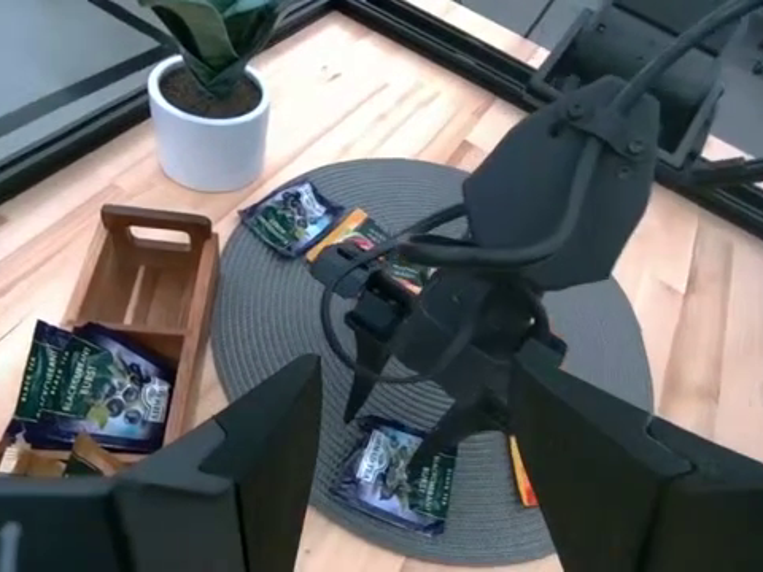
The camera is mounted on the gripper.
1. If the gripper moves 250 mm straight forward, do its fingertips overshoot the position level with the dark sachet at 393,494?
Yep.
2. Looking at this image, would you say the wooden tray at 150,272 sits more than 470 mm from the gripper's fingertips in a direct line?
Nope.
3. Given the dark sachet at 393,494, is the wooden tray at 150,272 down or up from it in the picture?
Up.
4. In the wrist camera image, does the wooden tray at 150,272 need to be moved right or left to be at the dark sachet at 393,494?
Right.
